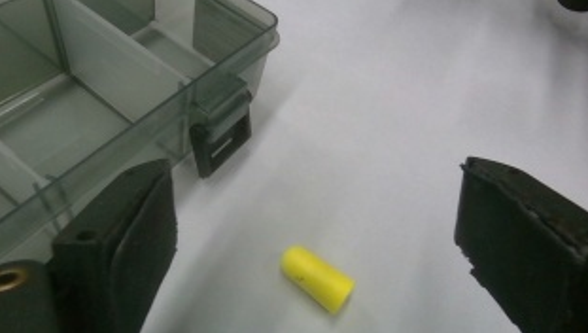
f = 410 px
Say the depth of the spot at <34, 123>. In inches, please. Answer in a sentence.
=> Relative to the camera, the spot at <34, 123> sits at a depth of 5.7 in.
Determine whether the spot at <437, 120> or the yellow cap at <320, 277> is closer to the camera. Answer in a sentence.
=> The nearer to the camera, of the spot at <437, 120> and the yellow cap at <320, 277>, is the yellow cap at <320, 277>.
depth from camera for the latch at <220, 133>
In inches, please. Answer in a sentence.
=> From the viewpoint of this photo, the latch at <220, 133> is 5.4 in away.
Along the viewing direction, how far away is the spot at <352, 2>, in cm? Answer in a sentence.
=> The camera sees the spot at <352, 2> at a depth of 24.6 cm.
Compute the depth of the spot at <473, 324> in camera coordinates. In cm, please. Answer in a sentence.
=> From the lens, the spot at <473, 324> is about 14.8 cm away.
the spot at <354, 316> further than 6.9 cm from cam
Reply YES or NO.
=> YES.
